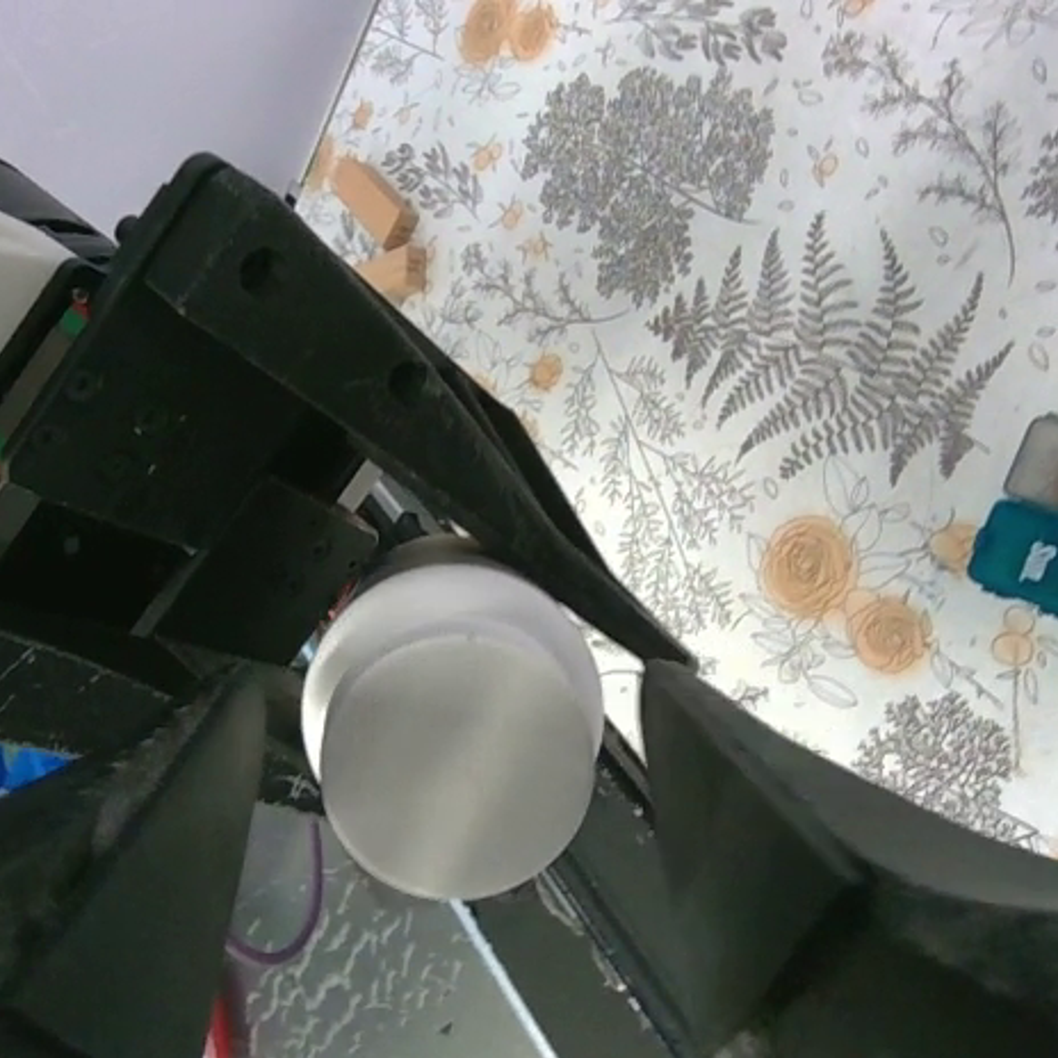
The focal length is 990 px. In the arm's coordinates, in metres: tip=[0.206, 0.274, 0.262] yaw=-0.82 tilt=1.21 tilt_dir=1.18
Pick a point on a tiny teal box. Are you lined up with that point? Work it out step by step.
Tiny teal box: at (1050, 555)
Going straight down, the gripper lands at: (451, 679)
Gap right in the image ≈ 0.011 m
Gap up in the image ≈ 0.039 m
Image right, in the arm's axes = (cos(yaw), sin(yaw)) = (cos(-0.82), sin(-0.82)) = (0.682, -0.731)
Image up, in the arm's axes = (-sin(yaw), cos(yaw)) = (0.731, 0.682)
Move = gap right * image right + gap up * image up = 0.011 * (0.682, -0.731) + 0.039 * (0.731, 0.682) = (0.036, 0.019) m
Target = tip + move = (0.206, 0.274) + (0.036, 0.019) = (0.242, 0.293) m
Distance to move = sqrt(0.036^2 + 0.019^2) = 0.041 m
Lined up (within 0.02 m)? 0.041 >= 0.02, so no
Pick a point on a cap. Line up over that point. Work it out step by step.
Cap: at (454, 735)
Going straight down, the gripper lands at: (451, 679)
Gap right in the image ≈ 0.009 m
Gap up in the image ≈ -0.008 m
Image right, in the arm's axes = (cos(yaw), sin(yaw)) = (cos(-0.82), sin(-0.82)) = (0.682, -0.731)
Image up, in the arm's axes = (-sin(yaw), cos(yaw)) = (0.731, 0.682)
Move = gap right * image right + gap up * image up = 0.009 * (0.682, -0.731) + (-0.008) * (0.731, 0.682) = (0.000, -0.012) m
Target = tip + move = (0.206, 0.274) + (0.000, -0.012) = (0.206, 0.262) m
Distance to move = sqrt(0.000^2 + (-0.012)^2) = 0.012 m
Lined up before the move (within 0.02 m)? 0.012 < 0.02, so yes
